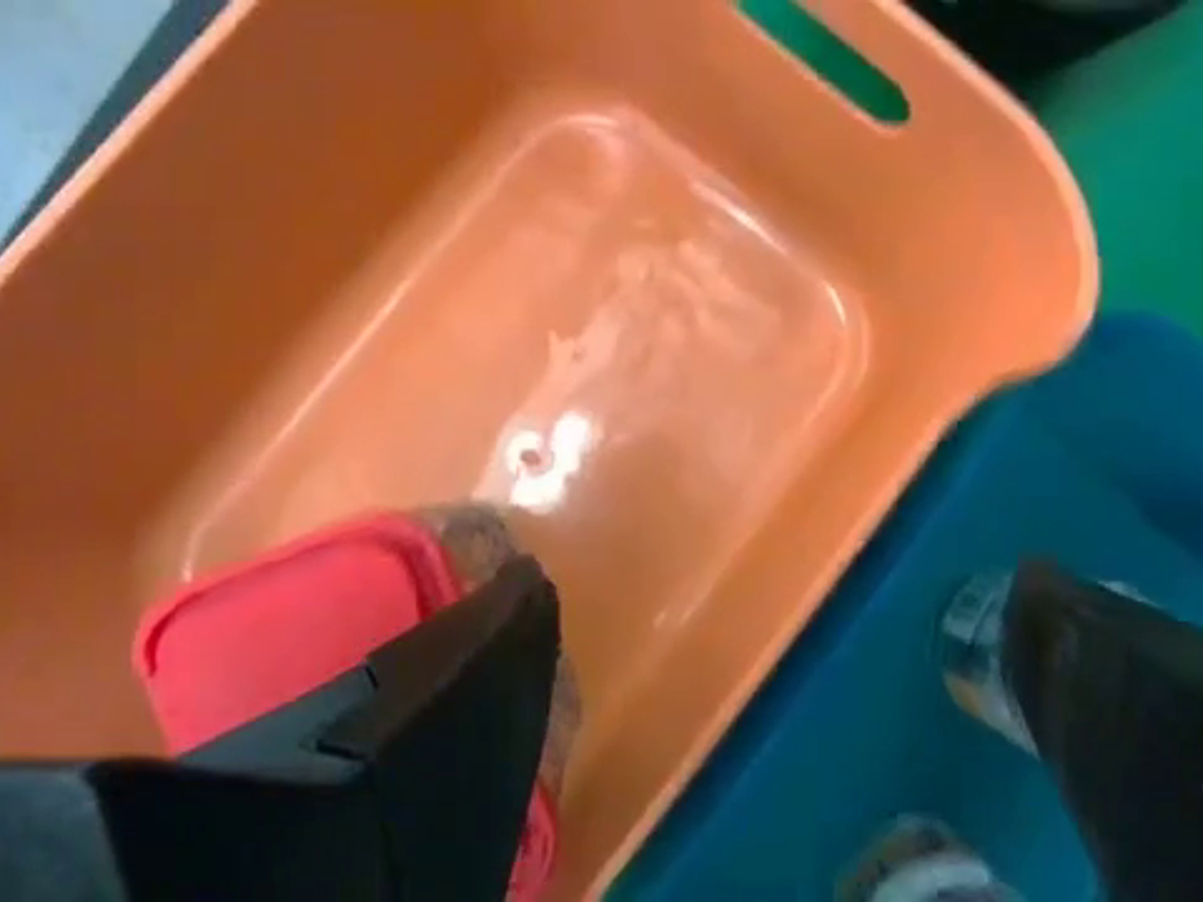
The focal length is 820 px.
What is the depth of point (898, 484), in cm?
15.9
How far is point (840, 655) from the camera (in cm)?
21.0
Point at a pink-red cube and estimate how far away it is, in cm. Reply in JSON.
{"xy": [296, 627], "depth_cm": 11.1}
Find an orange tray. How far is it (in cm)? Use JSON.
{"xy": [948, 226], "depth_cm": 17.4}
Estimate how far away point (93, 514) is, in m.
0.171
